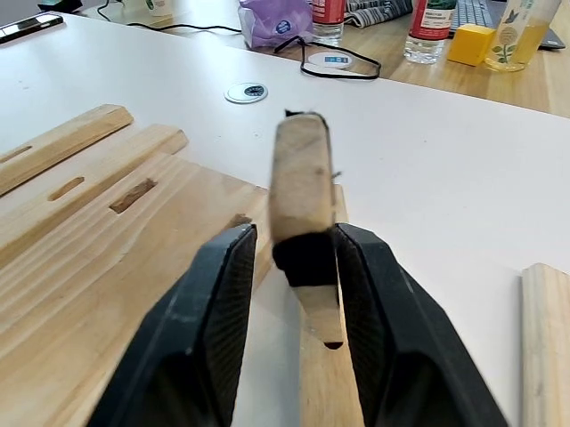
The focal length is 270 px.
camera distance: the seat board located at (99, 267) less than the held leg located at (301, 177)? No.
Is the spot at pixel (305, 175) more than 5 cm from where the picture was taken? Yes.
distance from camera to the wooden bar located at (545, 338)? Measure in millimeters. 145 mm.
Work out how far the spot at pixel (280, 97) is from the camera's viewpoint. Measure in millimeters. 361 mm.
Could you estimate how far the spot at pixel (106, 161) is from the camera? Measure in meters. 0.250 m.
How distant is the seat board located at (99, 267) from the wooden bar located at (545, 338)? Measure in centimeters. 26.2 cm.
